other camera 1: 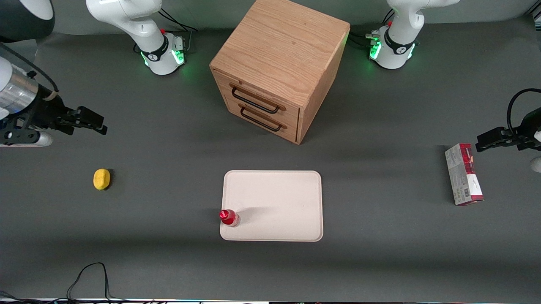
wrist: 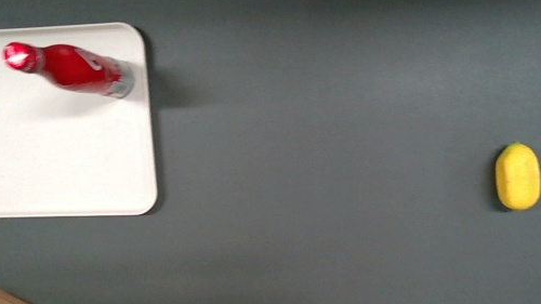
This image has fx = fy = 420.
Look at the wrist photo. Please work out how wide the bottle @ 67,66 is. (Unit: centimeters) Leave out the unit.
4.7
